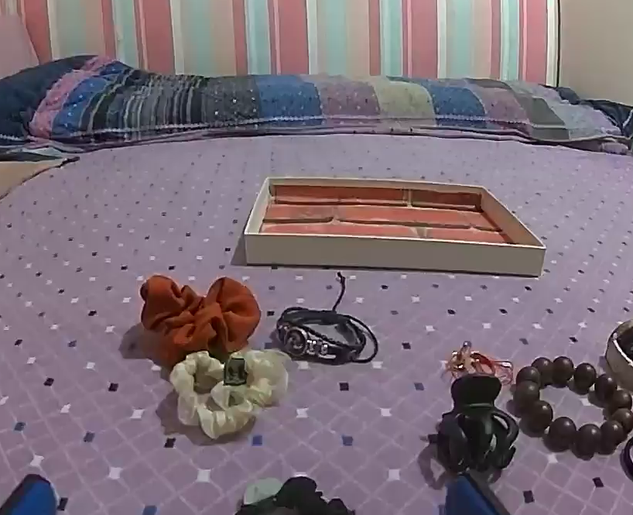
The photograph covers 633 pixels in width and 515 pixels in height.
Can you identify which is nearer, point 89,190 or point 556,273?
point 556,273

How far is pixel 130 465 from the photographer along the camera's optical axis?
0.791ft

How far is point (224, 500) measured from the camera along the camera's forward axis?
0.23 metres

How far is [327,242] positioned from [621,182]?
94.8 cm

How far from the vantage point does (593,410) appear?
0.975 ft

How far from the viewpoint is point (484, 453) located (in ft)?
0.78

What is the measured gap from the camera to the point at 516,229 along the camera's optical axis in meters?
0.58

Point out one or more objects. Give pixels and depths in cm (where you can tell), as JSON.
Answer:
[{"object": "black cord bracelet", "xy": [326, 333]}, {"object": "striped pillow", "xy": [294, 107], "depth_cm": 128.3}, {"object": "shallow tray", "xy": [389, 254], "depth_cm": 49.6}, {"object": "orange scrunchie", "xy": [199, 317], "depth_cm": 31.1}, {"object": "cream scrunchie", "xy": [226, 390], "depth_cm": 28.5}, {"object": "brown bead bracelet", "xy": [572, 403]}]

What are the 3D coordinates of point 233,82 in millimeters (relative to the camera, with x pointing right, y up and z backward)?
(-247, 567, -1445)

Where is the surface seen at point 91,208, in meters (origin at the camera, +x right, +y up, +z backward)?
(-0.355, 0.088, -0.704)

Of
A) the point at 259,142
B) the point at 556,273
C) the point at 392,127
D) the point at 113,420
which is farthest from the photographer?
the point at 392,127

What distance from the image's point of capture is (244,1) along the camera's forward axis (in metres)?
1.73

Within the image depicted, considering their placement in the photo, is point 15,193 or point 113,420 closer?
point 113,420

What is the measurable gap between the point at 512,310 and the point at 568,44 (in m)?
1.92

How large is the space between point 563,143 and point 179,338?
1.48 metres

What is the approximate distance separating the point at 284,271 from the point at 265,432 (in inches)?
9.36

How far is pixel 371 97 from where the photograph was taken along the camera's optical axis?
1317 millimetres

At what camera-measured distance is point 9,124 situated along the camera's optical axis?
4.007 ft
